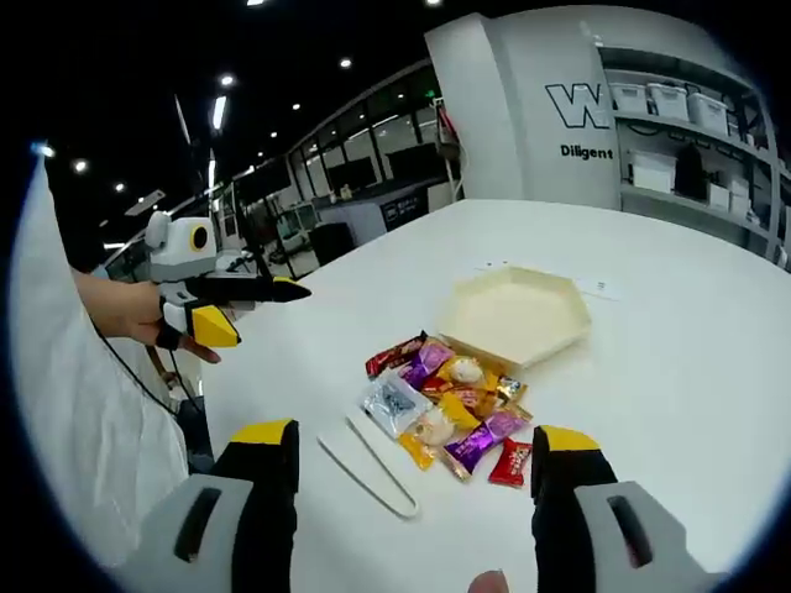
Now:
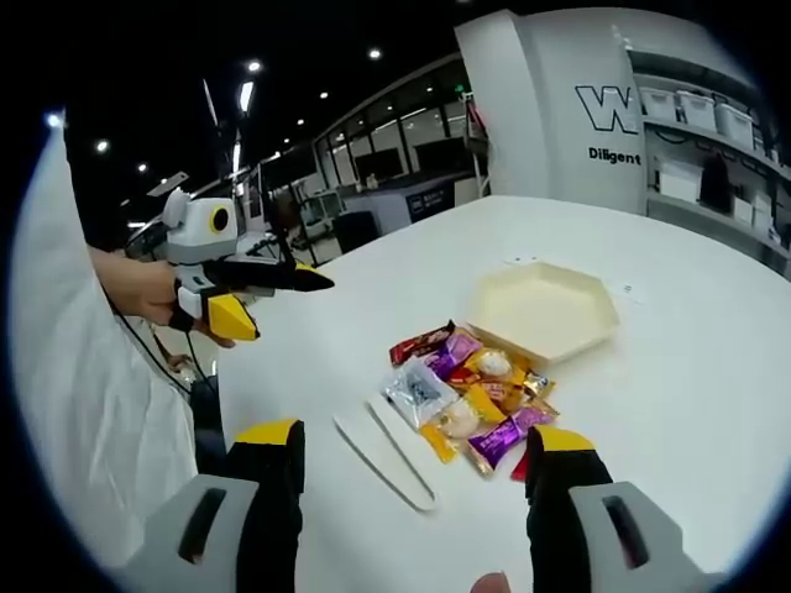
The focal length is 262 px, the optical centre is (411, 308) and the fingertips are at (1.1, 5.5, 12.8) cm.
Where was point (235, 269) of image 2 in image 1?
[216, 285]
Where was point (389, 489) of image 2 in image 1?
[372, 497]
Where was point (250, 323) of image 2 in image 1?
[232, 329]
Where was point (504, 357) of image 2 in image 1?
[476, 364]
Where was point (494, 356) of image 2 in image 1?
[466, 363]
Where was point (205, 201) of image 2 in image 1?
[185, 221]
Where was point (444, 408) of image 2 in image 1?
[419, 417]
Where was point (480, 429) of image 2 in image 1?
[455, 436]
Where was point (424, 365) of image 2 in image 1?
[398, 376]
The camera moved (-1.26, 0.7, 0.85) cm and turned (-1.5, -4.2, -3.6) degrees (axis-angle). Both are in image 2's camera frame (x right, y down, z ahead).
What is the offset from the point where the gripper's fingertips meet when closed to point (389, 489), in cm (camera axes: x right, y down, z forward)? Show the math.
Match in image 1: (372, 497)
Lens distortion: too large to triangulate
Depth by eye ~ 18.9 cm
Right of the camera ~ -2.0 cm
Down from the camera ~ 15.9 cm
From the fingertips = (right, down, depth) - fingertips = (-2.0, 15.9, 18.9) - (1.1, 5.5, 12.8) = (-3.1, 10.4, 6.1) cm
Would the fingertips close on that exact spot? no
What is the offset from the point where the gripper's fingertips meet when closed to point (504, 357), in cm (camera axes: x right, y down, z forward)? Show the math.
Match in image 1: (476, 364)
Lens distortion: too large to triangulate
Depth by eye ~ 26.7 cm
Right of the camera ~ 10.0 cm
Down from the camera ~ 5.4 cm
From the fingertips = (right, down, depth) - fingertips = (10.0, 5.4, 26.7) - (1.1, 5.5, 12.8) = (8.9, -0.1, 13.9) cm
Would the fingertips close on that exact spot? no
